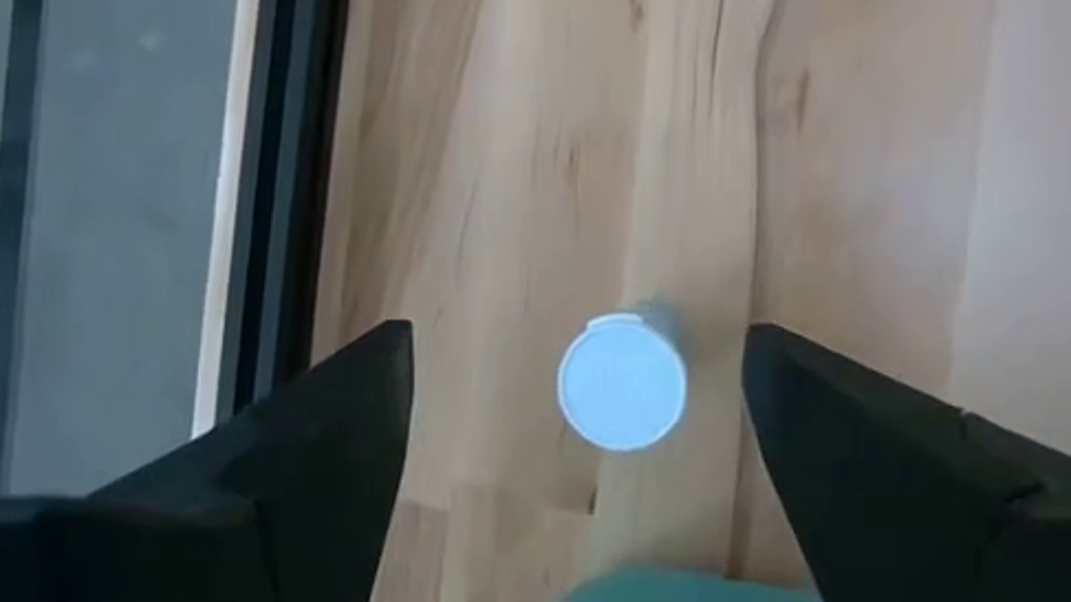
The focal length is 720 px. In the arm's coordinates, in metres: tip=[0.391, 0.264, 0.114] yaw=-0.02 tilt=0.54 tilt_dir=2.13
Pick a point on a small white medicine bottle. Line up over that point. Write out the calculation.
Small white medicine bottle: at (622, 384)
Spot straight below the gripper: (623, 339)
Gap right in the image: about -0.001 m
Gap up in the image: about -0.009 m
Image right, in the arm's axes = (cos(yaw), sin(yaw)) = (cos(-0.02), sin(-0.02)) = (1.000, -0.020)
Image up, in the arm's axes = (-sin(yaw), cos(yaw)) = (0.020, 1.000)
Move = gap right * image right + gap up * image up = -0.001 * (1.000, -0.020) + (-0.009) * (0.020, 1.000) = (-0.001, -0.009) m
New position = tip + move = (0.391, 0.264) + (-0.001, -0.009) = (0.390, 0.255) m
Length of the move = sqrt((-0.001)^2 + (-0.009)^2) = 0.009 m
Lined up before moving (within 0.02 m)? 0.009 < 0.02, so yes
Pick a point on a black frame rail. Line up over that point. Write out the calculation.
Black frame rail: at (303, 87)
Spot straight below the gripper: (623, 339)
Gap right in the image: about -0.096 m
Gap up in the image: about 0.069 m
Image right, in the arm's axes = (cos(yaw), sin(yaw)) = (cos(-0.02), sin(-0.02)) = (1.000, -0.020)
Image up, in the arm's axes = (-sin(yaw), cos(yaw)) = (0.020, 1.000)
Move = gap right * image right + gap up * image up = -0.096 * (1.000, -0.020) + 0.069 * (0.020, 1.000) = (-0.095, 0.071) m
New position = tip + move = (0.391, 0.264) + (-0.095, 0.071) = (0.296, 0.335) m
Length of the move = sqrt((-0.095)^2 + 0.071^2) = 0.119 m
Lined up before moving (within 0.02 m)? 0.119 >= 0.02, so no
